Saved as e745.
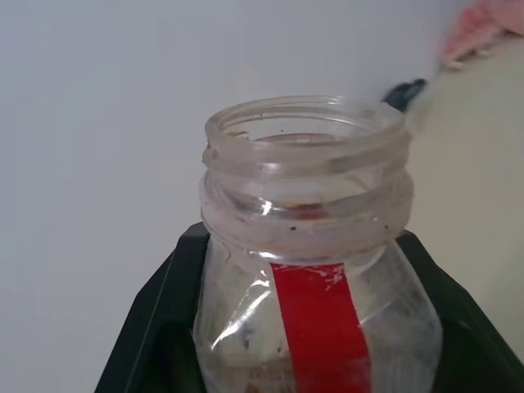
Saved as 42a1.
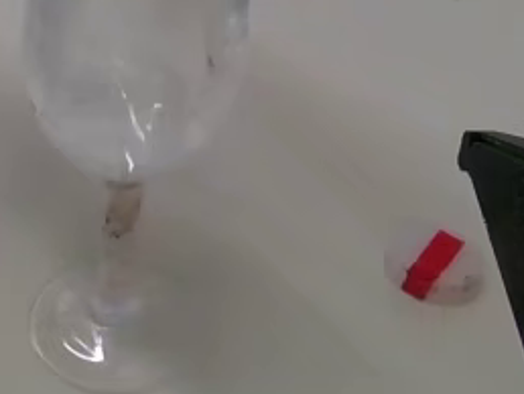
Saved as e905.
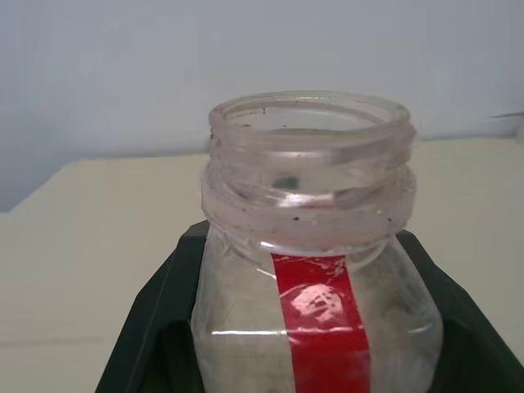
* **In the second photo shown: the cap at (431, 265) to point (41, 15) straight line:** 20.3 cm.
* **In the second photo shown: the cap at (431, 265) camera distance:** 35.2 cm.
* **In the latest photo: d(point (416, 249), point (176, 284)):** 5.2 cm.
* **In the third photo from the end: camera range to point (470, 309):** 6.6 cm.
